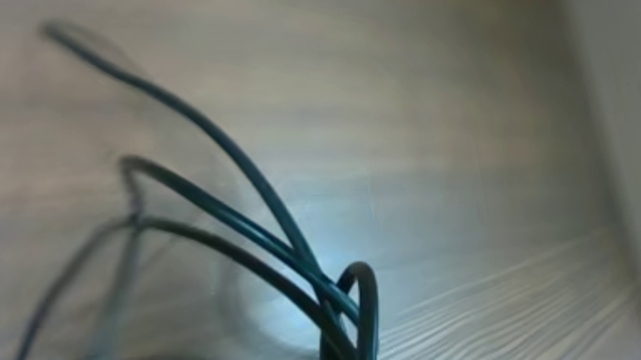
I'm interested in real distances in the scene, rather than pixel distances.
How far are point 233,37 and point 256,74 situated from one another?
3.0 centimetres

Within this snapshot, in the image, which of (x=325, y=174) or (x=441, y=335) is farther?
(x=441, y=335)

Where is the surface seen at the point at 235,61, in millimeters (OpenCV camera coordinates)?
(-59, -83, 392)

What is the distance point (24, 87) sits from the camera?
0.293 metres

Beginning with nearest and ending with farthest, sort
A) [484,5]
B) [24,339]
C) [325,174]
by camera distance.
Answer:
[24,339]
[325,174]
[484,5]

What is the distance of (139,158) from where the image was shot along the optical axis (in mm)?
324

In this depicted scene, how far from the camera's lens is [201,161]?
1.157 ft

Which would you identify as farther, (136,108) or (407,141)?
(407,141)

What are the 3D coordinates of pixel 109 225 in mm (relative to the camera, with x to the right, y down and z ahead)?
(-113, 25, 303)

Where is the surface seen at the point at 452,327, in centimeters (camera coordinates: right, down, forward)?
(12.2, 13.5, 48.4)

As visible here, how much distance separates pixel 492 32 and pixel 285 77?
1.270ft

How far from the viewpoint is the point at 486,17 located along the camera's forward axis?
0.693 m

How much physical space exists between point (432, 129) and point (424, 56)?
0.271ft

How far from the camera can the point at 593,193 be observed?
2.649ft

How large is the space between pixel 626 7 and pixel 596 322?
0.544 meters

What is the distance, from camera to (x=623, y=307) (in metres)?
0.786

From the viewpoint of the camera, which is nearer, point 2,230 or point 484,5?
point 2,230

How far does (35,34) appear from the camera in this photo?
304mm

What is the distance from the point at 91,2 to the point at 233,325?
0.208 metres

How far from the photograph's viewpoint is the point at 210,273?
33.5 centimetres

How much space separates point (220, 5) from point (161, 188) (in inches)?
5.73

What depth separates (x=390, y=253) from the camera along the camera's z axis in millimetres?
452

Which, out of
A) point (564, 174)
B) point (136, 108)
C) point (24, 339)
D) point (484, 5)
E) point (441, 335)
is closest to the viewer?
point (24, 339)
